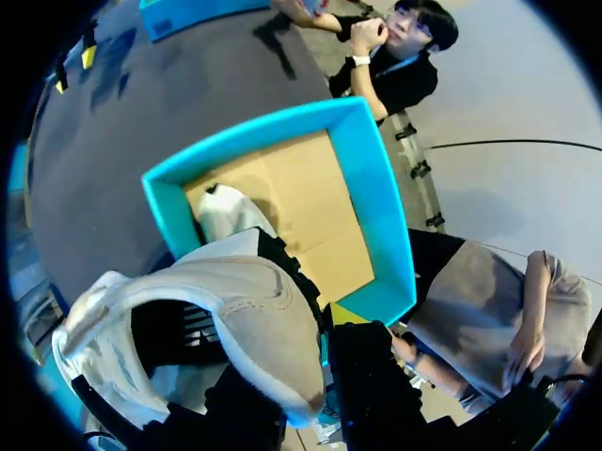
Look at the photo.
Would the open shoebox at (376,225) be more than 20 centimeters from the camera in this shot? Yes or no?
yes

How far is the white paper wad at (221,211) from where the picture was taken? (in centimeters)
approximately 26.1 centimeters

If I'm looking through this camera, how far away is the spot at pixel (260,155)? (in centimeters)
approximately 31.9 centimeters

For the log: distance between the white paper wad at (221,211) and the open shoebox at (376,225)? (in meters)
approximately 0.264 meters

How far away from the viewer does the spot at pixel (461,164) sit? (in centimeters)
approximately 103.4 centimeters

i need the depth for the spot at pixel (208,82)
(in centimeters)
approximately 25.8 centimeters

